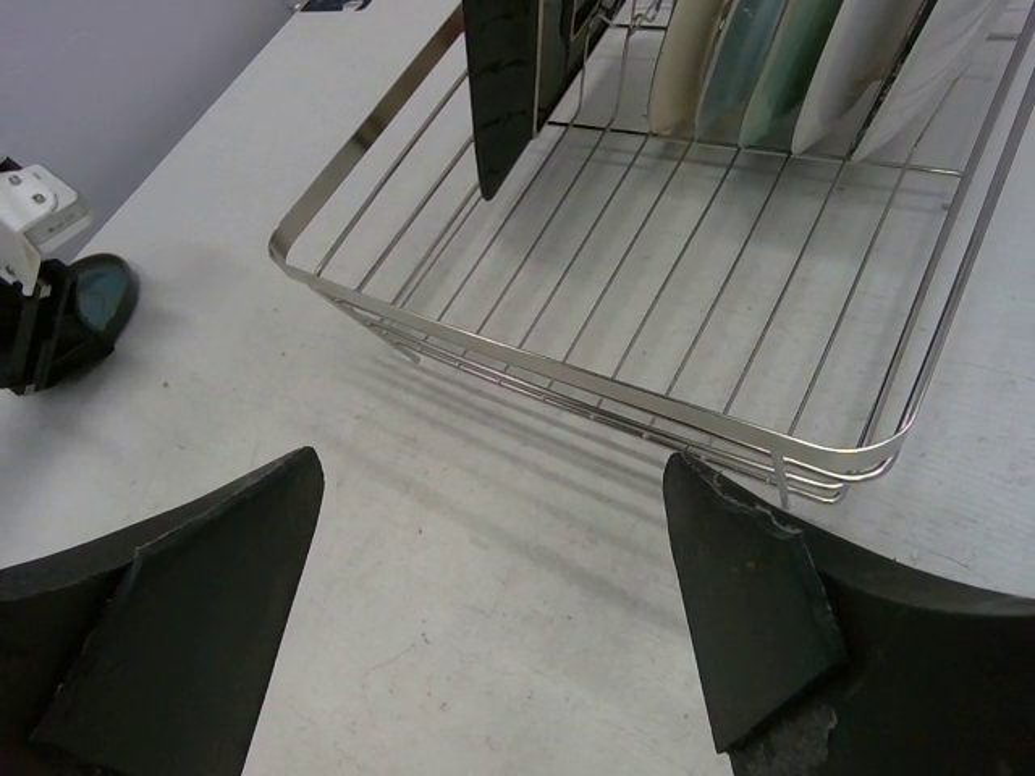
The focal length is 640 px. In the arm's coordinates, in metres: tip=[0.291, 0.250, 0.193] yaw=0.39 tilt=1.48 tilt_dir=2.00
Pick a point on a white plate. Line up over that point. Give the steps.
White plate: pixel (914, 88)
Spot straight below the gripper: (631, 638)
Gap right in the image ≈ 0.159 m
Gap up in the image ≈ 0.192 m
Image right, in the arm's axes = (cos(yaw), sin(yaw)) = (cos(0.39), sin(0.39)) = (0.925, 0.380)
Image up, in the arm's axes = (-sin(yaw), cos(yaw)) = (-0.380, 0.925)
Move = gap right · image right + gap up · image up = 0.159 · (0.925, 0.380) + 0.192 · (-0.380, 0.925) = (0.074, 0.238) m
Target = tip + move = (0.291, 0.250) + (0.074, 0.238) = (0.365, 0.488) m
Length of the move = √(0.074² + 0.238²) = 0.249 m
Lined up to begin with (within 0.02 m)? 0.249 ≥ 0.02, so no
